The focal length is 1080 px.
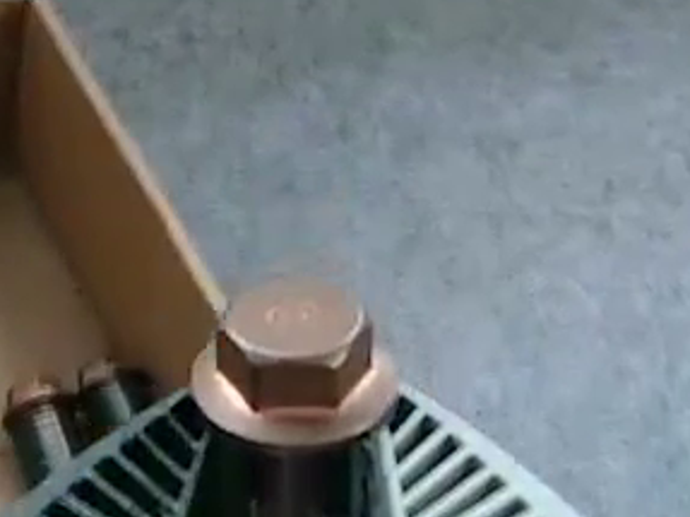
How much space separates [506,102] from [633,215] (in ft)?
0.261

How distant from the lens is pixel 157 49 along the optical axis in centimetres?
44.0

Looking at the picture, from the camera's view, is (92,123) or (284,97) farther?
(284,97)

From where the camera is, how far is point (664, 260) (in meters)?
0.436

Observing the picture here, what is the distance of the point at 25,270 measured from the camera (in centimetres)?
33.7

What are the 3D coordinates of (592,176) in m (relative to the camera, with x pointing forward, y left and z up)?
(0.463, -0.105, 0.035)

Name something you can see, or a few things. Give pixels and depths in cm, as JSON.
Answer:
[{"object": "bolt", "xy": [292, 359], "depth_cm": 11.0}]

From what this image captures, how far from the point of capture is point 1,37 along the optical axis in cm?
33.1

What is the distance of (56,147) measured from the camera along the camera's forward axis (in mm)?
332

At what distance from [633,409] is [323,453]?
0.910ft

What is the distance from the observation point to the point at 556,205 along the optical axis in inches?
17.41

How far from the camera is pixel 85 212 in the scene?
322 mm

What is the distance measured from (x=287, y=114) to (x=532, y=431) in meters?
0.165

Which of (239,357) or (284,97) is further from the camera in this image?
(284,97)

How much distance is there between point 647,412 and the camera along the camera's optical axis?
14.58 inches

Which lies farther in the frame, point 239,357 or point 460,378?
point 460,378

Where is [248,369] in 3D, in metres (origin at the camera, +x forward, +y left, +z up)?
(0.111, 0.010, -0.011)

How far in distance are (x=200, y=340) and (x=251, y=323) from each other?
0.161 m
